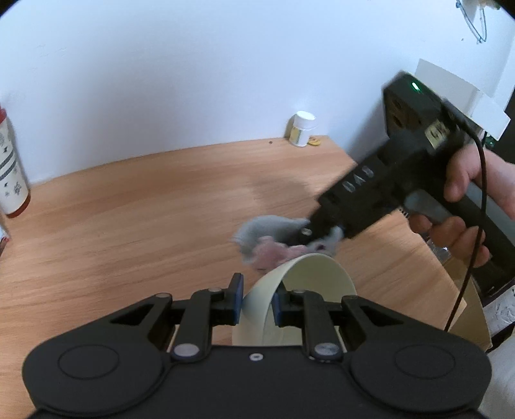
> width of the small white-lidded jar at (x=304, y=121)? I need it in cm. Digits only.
4.2
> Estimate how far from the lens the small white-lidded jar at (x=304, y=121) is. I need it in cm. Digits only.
43.8
